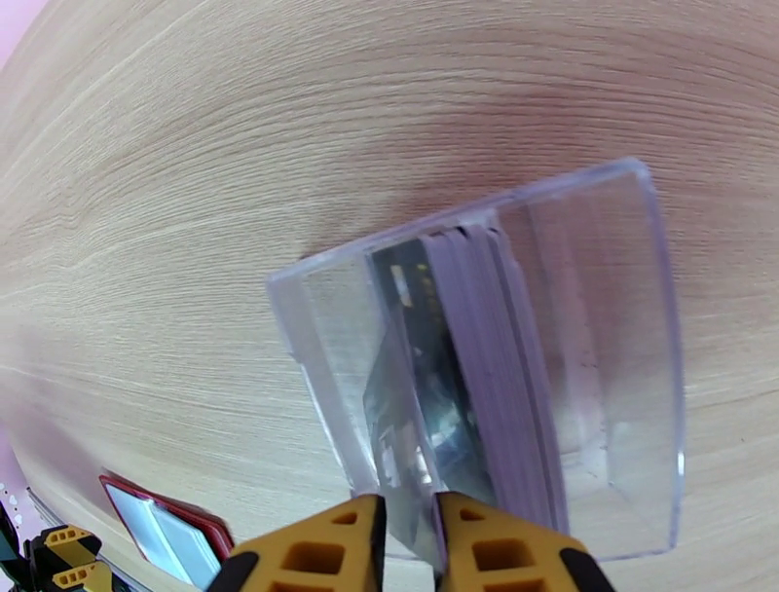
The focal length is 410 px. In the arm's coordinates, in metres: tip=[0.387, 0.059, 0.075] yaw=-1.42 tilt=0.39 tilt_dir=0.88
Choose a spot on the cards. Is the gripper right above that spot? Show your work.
Cards: pixel (486, 369)
Going straight down, the gripper lands at: (458, 401)
Gap right in the picture: about 0.013 m
Gap up in the picture: about 0.029 m
Picture right, in the arm's axes = (cos(yaw), sin(yaw)) = (cos(-1.42), sin(-1.42)) = (0.150, -0.989)
Picture up, in the arm's axes = (-sin(yaw), cos(yaw)) = (0.989, 0.150)
Move = gap right * picture right + gap up * picture up = 0.013 * (0.150, -0.989) + 0.029 * (0.989, 0.150) = (0.031, -0.009) m
New position = tip + move = (0.387, 0.059) + (0.031, -0.009) = (0.418, 0.050) m
Length of the move = sqrt(0.031^2 + (-0.009)^2) = 0.032 m
Lined up (within 0.02 m)? 0.032 >= 0.02, so no
